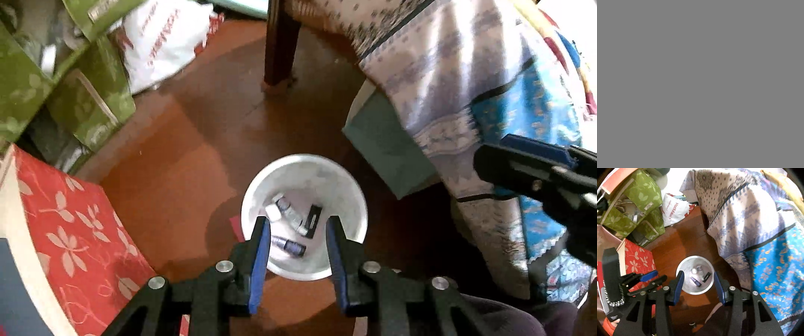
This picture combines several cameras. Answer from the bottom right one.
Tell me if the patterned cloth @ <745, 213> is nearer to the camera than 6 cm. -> No.
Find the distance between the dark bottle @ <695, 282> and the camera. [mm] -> 496
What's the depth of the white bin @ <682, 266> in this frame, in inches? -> 15.7
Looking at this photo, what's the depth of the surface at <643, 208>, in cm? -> 33.1
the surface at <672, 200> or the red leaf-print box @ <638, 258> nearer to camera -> red leaf-print box @ <638, 258>
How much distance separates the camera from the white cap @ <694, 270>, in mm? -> 511
